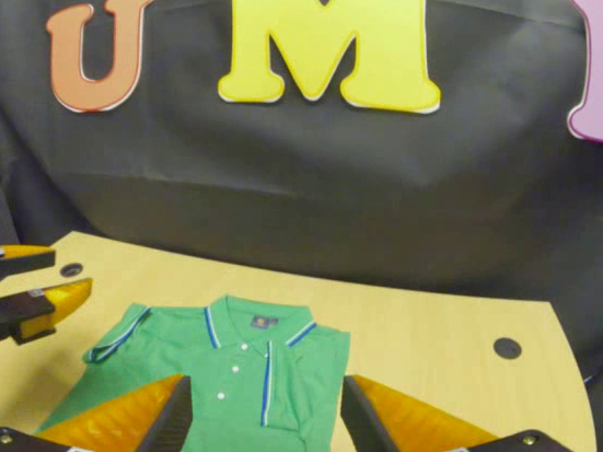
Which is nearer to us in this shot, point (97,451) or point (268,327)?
Point (97,451)
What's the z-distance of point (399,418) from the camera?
10.4 centimeters
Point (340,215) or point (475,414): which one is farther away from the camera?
Point (340,215)
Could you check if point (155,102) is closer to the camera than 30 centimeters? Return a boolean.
False
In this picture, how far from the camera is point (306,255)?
64.3 centimeters
